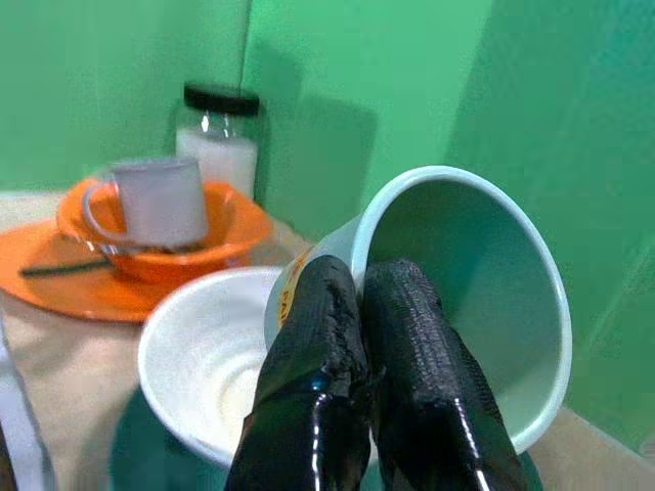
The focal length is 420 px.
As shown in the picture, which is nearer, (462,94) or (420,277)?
(420,277)

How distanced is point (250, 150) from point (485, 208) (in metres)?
0.420

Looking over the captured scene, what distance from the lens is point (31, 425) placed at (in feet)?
0.748

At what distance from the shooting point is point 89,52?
47.5cm

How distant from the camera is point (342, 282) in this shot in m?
0.082

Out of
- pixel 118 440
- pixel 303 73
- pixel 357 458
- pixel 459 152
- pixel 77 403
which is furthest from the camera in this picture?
pixel 303 73

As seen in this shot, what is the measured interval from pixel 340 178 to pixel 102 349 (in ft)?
0.910

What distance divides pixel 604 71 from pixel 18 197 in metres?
0.564

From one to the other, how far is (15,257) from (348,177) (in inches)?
12.23

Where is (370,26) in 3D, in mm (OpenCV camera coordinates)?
(43, -210, 405)

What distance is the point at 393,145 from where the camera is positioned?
400 mm

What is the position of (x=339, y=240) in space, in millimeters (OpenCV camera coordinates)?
(3, 0, 112)

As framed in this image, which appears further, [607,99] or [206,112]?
[206,112]

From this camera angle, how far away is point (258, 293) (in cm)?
28.1

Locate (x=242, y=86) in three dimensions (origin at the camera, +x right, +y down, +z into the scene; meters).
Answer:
(-0.116, -0.211, 0.567)

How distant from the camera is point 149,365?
20.9cm

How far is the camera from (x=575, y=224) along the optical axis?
11.46 inches

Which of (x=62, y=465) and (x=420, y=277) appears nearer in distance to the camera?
(x=420, y=277)

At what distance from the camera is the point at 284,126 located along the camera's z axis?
0.510 meters

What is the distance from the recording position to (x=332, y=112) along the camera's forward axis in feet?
1.483

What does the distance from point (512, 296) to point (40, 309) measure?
0.327 metres

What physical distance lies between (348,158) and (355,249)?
0.358 metres

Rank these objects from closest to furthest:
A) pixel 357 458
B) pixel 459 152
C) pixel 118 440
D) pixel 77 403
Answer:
pixel 357 458
pixel 118 440
pixel 77 403
pixel 459 152
